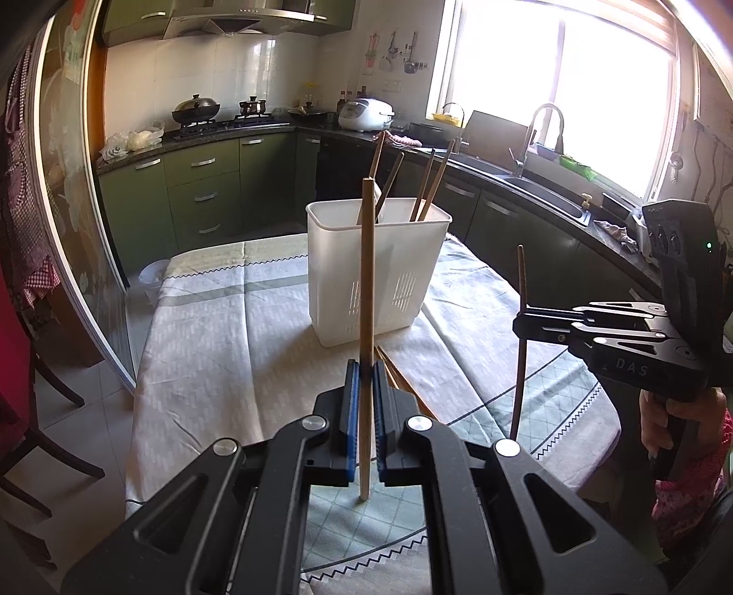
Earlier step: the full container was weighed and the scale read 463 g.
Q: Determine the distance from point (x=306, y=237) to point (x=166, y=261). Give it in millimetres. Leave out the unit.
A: 1251
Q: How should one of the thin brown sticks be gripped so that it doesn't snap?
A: Gently, near its middle
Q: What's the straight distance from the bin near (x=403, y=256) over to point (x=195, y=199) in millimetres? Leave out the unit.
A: 1599
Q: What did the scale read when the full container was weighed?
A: 463 g
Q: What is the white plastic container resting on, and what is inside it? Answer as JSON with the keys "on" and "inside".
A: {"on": "cloth-covered table", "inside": "thin brown sticks"}
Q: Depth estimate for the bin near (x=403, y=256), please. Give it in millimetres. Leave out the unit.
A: 278
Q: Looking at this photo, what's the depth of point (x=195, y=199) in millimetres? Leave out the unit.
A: 1373
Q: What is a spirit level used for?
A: It is used to check whether a surface is perfectly horizontal or vertical.
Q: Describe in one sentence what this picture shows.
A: In a kitchen with green cabinets, black grippers work over a cloth-covered table that has thin brown sticks and a white container on it.
